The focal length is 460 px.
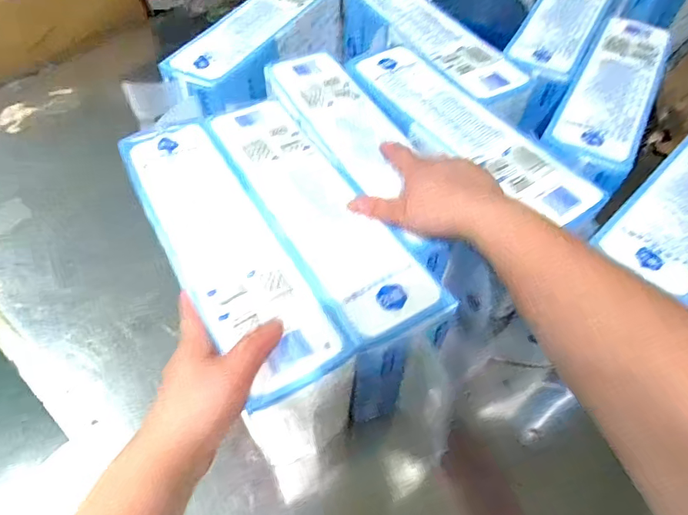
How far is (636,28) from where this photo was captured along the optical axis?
602mm

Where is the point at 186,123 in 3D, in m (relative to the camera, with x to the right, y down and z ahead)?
(-0.164, -0.140, 0.477)

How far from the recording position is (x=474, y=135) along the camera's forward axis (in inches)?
18.66

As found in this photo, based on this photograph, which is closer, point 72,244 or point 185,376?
point 185,376

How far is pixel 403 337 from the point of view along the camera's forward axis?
1.119 ft

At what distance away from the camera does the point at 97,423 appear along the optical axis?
1.436 feet

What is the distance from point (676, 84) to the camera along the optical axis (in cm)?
79.1

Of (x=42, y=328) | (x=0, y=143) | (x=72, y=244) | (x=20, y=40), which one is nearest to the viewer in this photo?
(x=42, y=328)

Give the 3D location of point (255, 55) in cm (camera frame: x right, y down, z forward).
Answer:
(-10.9, -24.8, 56.1)

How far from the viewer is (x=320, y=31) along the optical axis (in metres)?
0.67

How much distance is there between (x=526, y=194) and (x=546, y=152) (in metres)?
0.07

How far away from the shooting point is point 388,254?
0.38m

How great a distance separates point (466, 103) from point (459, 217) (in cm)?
20.9

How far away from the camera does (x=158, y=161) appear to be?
17.41 inches

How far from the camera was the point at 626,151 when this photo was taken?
0.45 meters

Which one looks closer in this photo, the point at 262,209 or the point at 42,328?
the point at 262,209

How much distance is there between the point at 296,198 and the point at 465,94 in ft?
0.79

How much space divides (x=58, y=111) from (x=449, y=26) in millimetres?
601

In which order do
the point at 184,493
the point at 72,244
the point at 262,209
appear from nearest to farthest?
the point at 184,493 → the point at 262,209 → the point at 72,244

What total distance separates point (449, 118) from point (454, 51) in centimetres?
13.6

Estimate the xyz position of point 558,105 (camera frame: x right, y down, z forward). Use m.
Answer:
(0.238, -0.169, 0.508)

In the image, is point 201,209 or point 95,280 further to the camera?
point 95,280

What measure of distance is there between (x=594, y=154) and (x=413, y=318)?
274 mm
